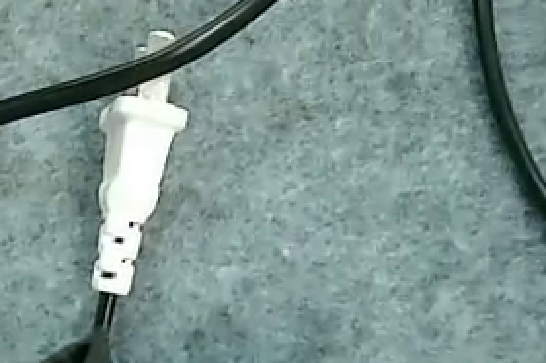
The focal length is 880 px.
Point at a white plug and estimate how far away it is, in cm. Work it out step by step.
Location: (143, 121)
Opposite edges: (92, 272), (157, 80)
Size in the image = √((157 - 92)² + (272 - 80)²) = 203 px
True size ≈ 4.1 cm
Distance from the camera = focal length × true size / size in the image = 880 × 4.1 / 203 = 17.8 cm
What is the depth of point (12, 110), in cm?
18.2
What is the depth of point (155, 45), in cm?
18.1
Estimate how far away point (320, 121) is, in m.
0.185
